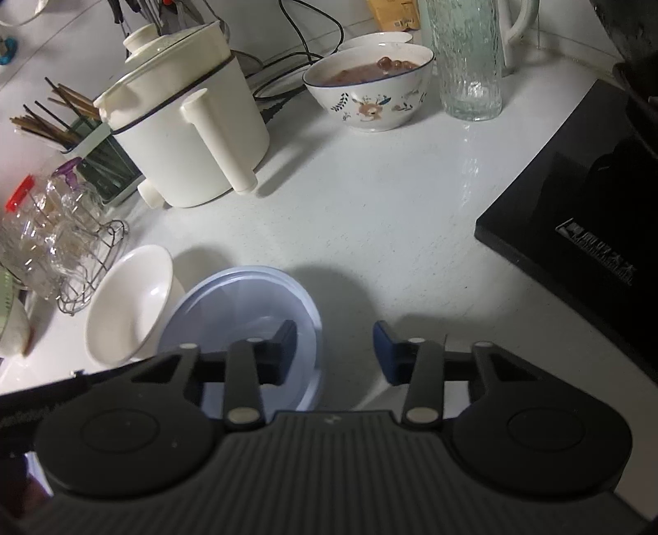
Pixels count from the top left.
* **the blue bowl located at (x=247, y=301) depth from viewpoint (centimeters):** 19.4
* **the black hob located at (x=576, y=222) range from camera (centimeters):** 17.3
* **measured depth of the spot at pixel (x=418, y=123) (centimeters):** 31.4
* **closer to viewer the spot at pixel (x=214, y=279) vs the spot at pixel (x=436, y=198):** spot at pixel (x=214, y=279)
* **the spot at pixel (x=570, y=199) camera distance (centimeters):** 18.5
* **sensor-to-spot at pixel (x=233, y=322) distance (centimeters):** 19.6
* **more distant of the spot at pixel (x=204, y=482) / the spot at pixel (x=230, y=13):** spot at pixel (x=230, y=13)
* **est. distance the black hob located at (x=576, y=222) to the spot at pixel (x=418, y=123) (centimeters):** 20.7
